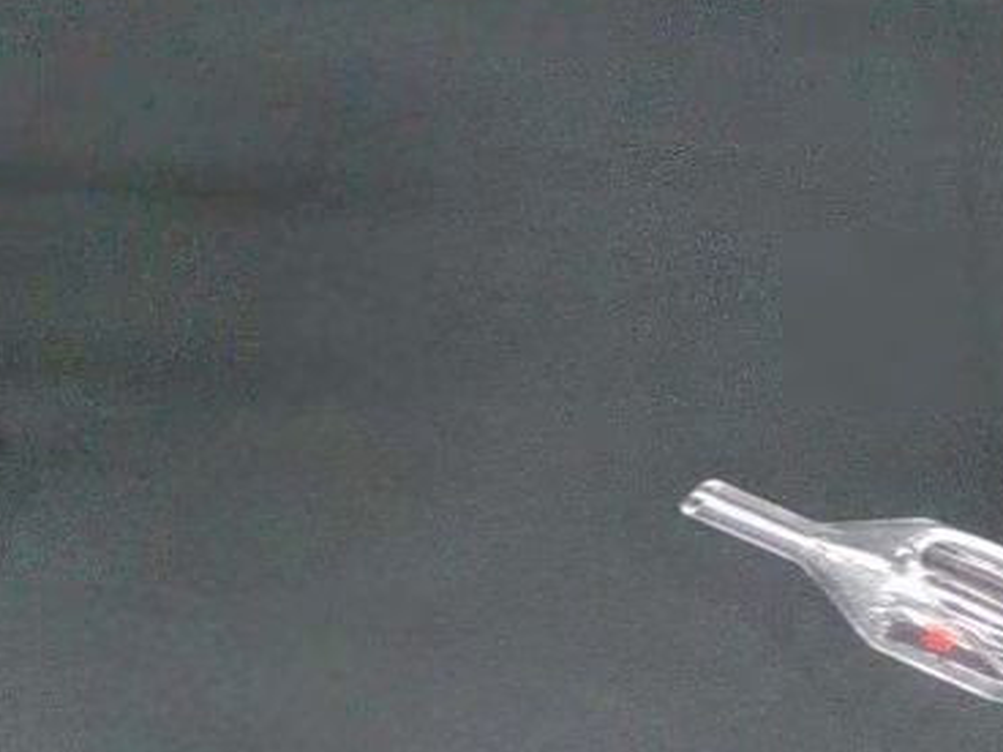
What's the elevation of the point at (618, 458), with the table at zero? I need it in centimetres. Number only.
0.0

